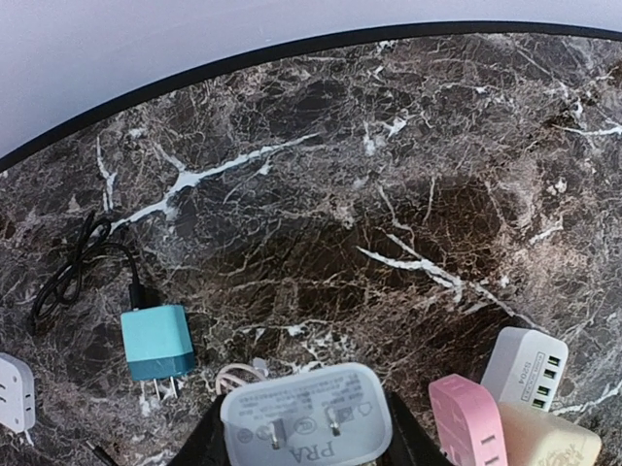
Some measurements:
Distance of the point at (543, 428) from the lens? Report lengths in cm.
Roughly 11.4 cm.
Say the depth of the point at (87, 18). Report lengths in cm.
Approximately 17.4 cm.
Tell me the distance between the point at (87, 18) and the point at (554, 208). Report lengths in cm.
Estimated: 39.6 cm.
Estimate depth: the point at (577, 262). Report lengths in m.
It's roughly 0.214 m from the lens.
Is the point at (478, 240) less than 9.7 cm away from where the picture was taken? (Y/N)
N
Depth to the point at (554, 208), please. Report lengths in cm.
Roughly 22.4 cm.
